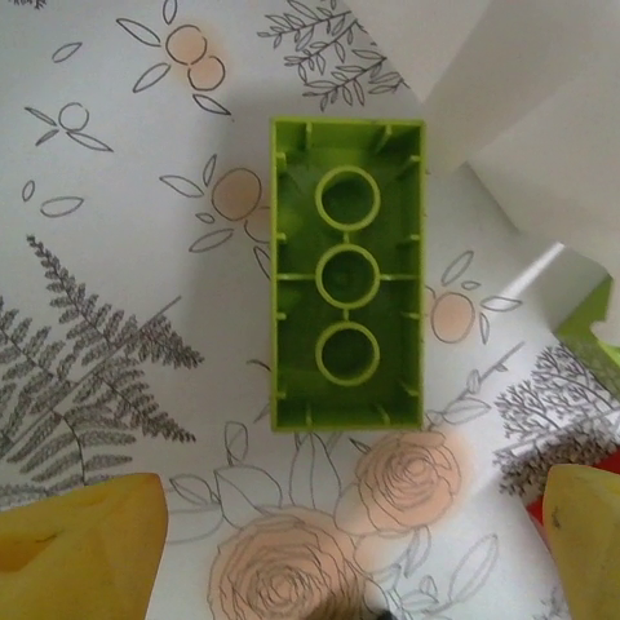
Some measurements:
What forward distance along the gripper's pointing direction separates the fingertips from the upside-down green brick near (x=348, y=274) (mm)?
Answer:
Close to 37 mm.
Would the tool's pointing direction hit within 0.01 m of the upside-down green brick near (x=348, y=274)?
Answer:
nope
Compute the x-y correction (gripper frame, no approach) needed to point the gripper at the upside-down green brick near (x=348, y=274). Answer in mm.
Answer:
You'd move 1 mm left and 29 mm up.
